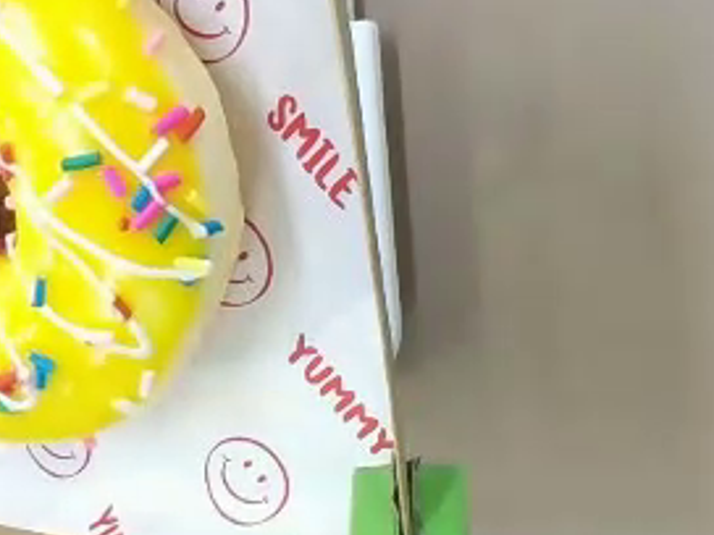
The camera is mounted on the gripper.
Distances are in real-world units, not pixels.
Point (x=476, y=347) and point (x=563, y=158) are 0.098 m apart.
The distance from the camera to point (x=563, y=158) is 0.409 m.
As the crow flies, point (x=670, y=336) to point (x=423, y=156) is 0.140 m.
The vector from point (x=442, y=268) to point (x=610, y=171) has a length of 0.092 m.
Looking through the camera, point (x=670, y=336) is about 0.404 m away.
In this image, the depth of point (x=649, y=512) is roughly 0.422 m.
